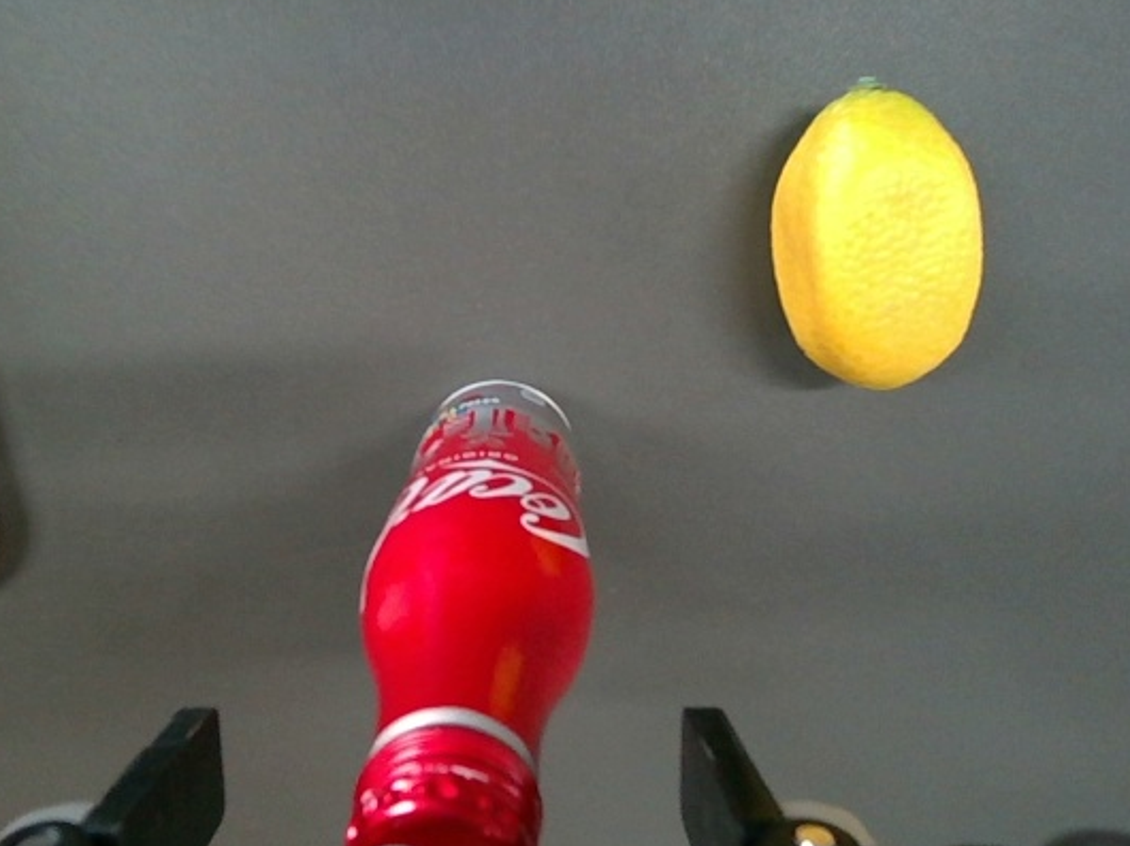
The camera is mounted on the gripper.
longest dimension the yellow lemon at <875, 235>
approx. 85 mm
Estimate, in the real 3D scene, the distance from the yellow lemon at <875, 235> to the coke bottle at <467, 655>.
approx. 159 mm
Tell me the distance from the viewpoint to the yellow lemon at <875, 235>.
approx. 215 mm
